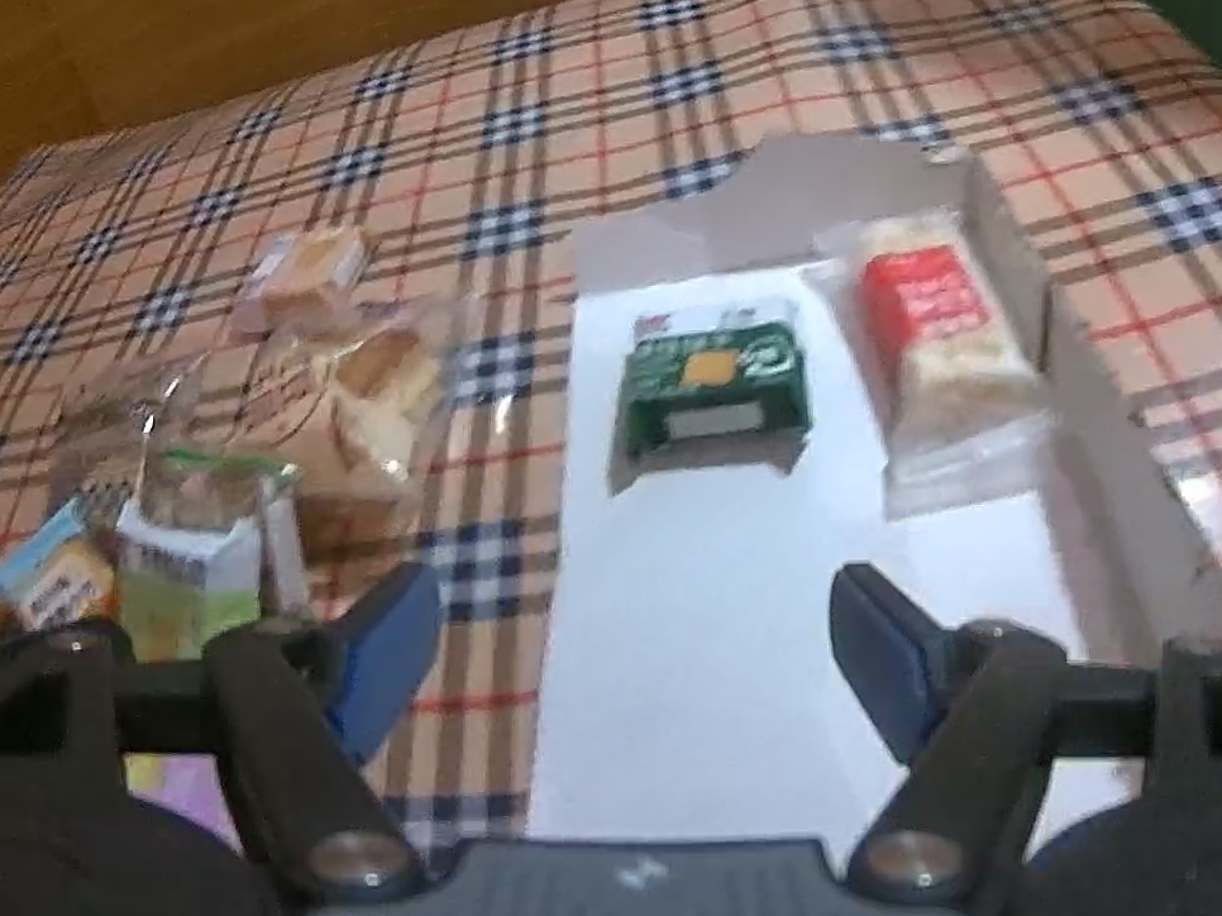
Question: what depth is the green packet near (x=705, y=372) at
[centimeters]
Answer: 30.6 cm

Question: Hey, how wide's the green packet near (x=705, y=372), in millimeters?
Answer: 60 mm

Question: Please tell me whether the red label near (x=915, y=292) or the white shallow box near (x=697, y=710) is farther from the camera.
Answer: the red label

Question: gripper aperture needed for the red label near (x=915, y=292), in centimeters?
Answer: 4.0 cm

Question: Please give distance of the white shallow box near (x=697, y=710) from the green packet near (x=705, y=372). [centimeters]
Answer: 10.9 cm

